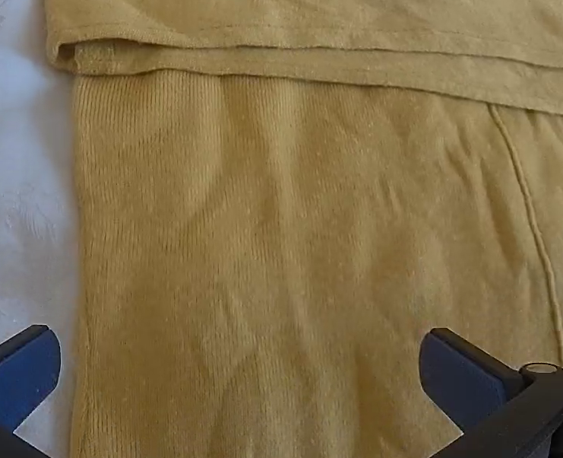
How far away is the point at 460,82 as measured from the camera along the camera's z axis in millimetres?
276

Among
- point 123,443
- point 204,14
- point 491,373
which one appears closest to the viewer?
point 491,373

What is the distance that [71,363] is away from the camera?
18.8 centimetres

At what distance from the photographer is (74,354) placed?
0.19m

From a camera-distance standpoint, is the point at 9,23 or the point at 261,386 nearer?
the point at 261,386

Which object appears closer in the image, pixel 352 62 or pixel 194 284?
pixel 194 284

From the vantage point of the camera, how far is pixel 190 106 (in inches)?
9.38

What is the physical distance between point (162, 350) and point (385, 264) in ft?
0.32

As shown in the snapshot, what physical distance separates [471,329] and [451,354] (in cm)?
11.0

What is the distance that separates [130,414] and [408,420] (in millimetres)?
104

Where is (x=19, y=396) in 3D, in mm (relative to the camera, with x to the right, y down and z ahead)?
(-57, 38, 112)

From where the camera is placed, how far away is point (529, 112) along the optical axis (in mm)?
285

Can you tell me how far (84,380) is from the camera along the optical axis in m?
0.19

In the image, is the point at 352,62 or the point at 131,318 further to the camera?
the point at 352,62

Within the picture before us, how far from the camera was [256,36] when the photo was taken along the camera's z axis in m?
0.25

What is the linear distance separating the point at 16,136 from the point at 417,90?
0.19 metres

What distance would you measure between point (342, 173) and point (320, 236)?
1.25 inches

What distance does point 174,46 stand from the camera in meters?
0.24

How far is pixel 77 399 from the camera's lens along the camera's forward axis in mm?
182

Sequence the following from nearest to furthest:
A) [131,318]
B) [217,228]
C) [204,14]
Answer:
[131,318], [217,228], [204,14]

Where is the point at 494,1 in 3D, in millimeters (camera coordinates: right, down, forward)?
(133, -137, 310)

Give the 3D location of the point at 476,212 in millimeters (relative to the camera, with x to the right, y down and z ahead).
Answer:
(89, -7, 247)

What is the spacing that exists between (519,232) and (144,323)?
0.557ft
